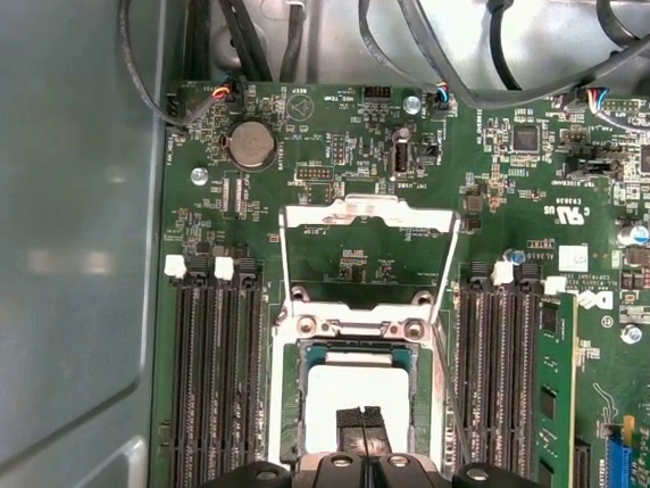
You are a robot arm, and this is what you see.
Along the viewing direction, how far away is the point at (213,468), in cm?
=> 19.7 centimetres
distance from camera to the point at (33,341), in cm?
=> 12.6 centimetres
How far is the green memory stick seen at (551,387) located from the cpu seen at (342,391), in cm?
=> 8.4 centimetres
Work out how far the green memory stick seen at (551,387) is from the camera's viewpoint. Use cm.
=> 17.8 centimetres
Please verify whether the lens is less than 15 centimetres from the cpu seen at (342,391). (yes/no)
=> no
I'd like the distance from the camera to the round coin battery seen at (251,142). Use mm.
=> 197 millimetres
